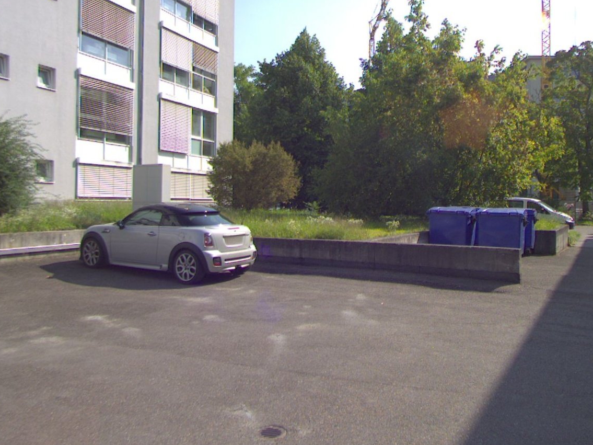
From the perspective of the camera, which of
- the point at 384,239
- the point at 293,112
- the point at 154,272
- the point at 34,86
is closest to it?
the point at 154,272

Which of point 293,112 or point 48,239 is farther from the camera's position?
point 293,112

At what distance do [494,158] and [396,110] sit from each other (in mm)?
4055

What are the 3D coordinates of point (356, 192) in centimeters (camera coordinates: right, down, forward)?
(226, -109, 1951)

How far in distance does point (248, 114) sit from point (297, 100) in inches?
175

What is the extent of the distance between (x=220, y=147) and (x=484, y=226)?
1257 cm

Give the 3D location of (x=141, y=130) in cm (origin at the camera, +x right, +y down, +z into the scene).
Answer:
(-640, -369, 2172)

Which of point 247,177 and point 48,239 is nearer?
point 48,239

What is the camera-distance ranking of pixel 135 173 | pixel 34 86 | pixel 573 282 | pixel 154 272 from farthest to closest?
pixel 34 86 > pixel 135 173 > pixel 154 272 > pixel 573 282

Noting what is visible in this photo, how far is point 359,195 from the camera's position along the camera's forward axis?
1919 cm

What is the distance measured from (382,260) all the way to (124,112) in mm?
15385

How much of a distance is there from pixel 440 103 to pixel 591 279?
8872mm

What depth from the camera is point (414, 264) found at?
32.1ft

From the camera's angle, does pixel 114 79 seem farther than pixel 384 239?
Yes

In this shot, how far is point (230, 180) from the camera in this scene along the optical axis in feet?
71.0

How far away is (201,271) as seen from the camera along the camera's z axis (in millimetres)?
9278

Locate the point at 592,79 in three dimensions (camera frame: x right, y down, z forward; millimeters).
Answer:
(24753, -11476, 41505)

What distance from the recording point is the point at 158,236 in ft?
31.9

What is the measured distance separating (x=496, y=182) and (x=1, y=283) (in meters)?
17.6

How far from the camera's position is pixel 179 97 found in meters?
23.7

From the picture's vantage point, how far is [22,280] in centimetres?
909

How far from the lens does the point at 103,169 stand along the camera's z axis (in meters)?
20.0

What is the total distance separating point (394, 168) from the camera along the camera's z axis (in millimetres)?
18096
